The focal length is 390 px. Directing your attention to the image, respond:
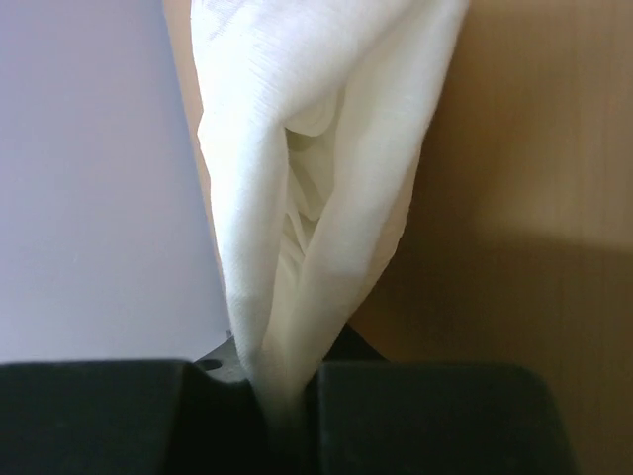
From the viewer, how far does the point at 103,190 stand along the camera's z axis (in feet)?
2.036

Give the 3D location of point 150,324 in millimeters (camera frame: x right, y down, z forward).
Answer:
(-298, 149, 691)

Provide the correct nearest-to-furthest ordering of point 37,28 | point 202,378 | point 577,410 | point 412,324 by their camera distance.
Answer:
point 202,378 < point 577,410 < point 412,324 < point 37,28

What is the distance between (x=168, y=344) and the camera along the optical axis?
0.711 metres

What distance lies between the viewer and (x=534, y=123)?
0.072 meters

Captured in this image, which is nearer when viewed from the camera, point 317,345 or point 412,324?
point 317,345

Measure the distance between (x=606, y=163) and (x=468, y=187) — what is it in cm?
3.2

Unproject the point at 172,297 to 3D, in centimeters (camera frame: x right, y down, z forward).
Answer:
(-26.0, 10.2, 69.5)

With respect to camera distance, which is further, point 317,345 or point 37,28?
point 37,28

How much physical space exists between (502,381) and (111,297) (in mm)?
729

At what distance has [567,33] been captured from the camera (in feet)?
0.204

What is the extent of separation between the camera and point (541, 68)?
0.222ft

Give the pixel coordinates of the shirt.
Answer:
[316,189]

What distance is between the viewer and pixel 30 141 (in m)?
0.572

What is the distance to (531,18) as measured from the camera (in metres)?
0.067

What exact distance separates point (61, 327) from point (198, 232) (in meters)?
0.269

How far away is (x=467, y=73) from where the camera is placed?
0.273 feet

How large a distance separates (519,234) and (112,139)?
66.4cm
